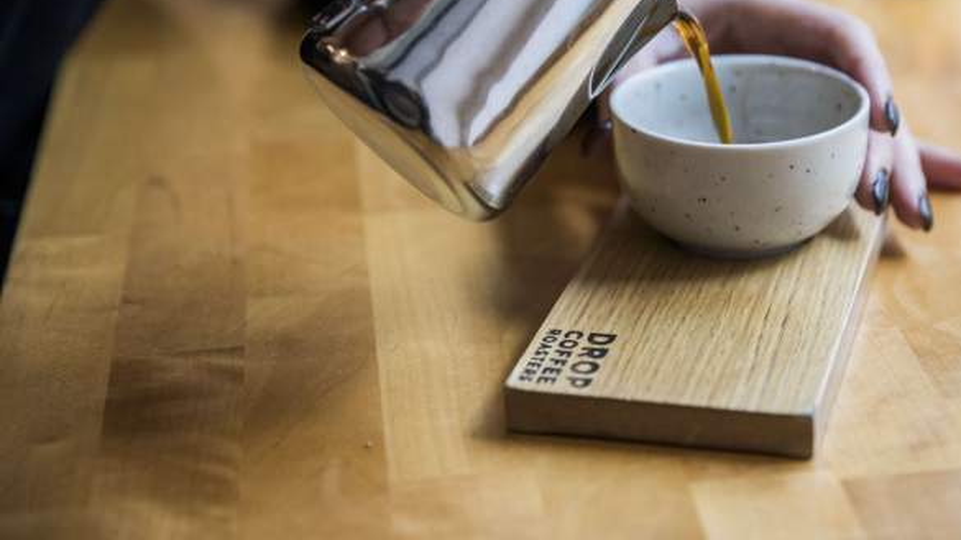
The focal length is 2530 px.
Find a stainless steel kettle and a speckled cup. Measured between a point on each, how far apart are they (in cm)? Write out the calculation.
Stainless steel kettle: pixel (498, 13), depth ≈ 76.8 cm
Speckled cup: pixel (746, 171), depth ≈ 82.8 cm
Offset across the image ≈ 9.2 cm
Depth offset = 82.8 - 76.8 = 6.0 cm
Straight-line distance = √(offset across the image² + depth offset²) = √(9.2² + 6.0²) = 11.0 cm
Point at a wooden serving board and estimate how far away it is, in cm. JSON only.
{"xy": [698, 343], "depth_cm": 80.1}
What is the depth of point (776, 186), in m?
0.830
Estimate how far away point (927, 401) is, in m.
0.786
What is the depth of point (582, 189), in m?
0.948
